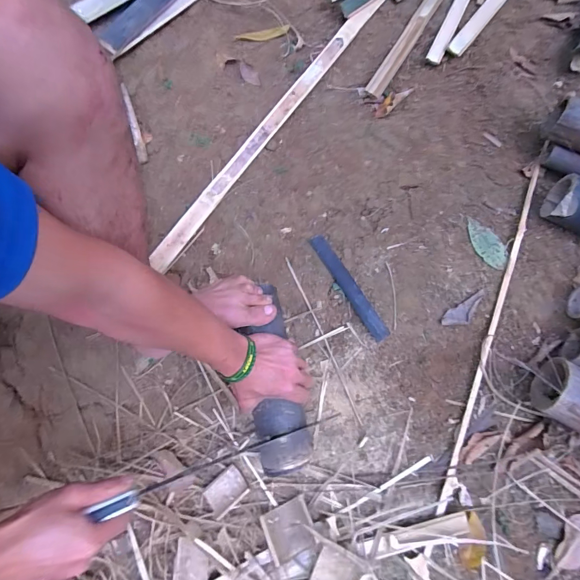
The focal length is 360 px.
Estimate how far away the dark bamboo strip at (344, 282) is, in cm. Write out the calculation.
Opposite edges: (314, 237), (384, 340)
Physical size ≈ 21.7 cm
Apparent size = √((384 - 314)² + (340 - 237)²) = 125 px
Distance from the camera = focal length × physical size / apparent size = 360 × 21.7 / 125 = 62.5 cm
